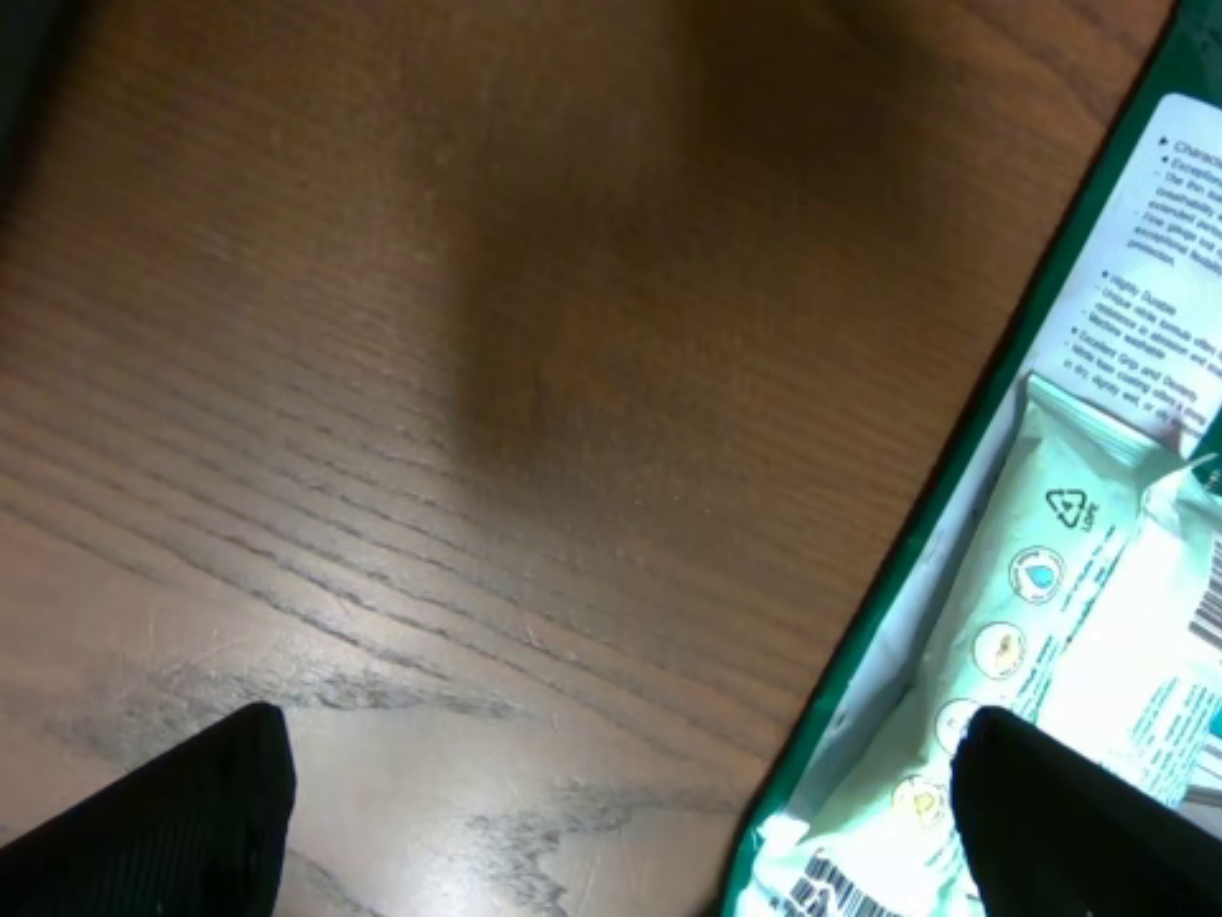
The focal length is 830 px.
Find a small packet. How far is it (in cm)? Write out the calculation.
Position in the image: (1129, 576)
Endpoints: (935, 627), (1191, 769)
Span in pixels = √((1191 - 935)² + (769 - 627)²) = 293 px
True span ≈ 7.1 cm
Distance = focal length · true span / span in pixels = 830 · 7.1 / 293 = 20.1 cm
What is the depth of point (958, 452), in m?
0.207
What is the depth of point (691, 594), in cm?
20.8
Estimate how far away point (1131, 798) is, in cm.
7.1
